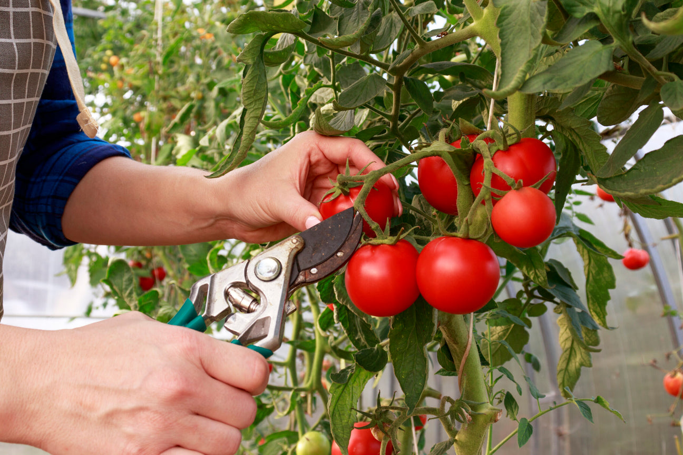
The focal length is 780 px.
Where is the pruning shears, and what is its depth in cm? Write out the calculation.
Pixel: (270, 283)
Opposite edges: (195, 329), (361, 224)
Size in pixels = sqrt((361 - 195)^2 + (329 - 224)^2) = 196 px
Real size ≈ 13.6 cm
Distance from the camera = focal length * real size / size in pixels = 780 * 13.6 / 196 = 54.1 cm
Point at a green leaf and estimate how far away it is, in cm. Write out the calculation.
Pixel: (412, 348)
Opposite edges: (409, 413), (420, 297)
Size in pixels = sqrt((420 - 409)^2 + (413 - 297)^2) = 117 px
Real size ≈ 7.8 cm
Distance from the camera = focal length * real size / size in pixels = 780 * 7.8 / 117 = 52.0 cm
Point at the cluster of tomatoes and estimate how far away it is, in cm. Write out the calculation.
Pixel: (451, 256)
Opposite edges: (349, 295), (554, 172)
Size in pixels = sqrt((554 - 349)^2 + (295 - 172)^2) = 239 px
Real size ≈ 14.6 cm
Distance from the camera = focal length * real size / size in pixels = 780 * 14.6 / 239 = 47.6 cm
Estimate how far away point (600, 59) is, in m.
0.383
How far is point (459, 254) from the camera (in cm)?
46.6
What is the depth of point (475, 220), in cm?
49.6
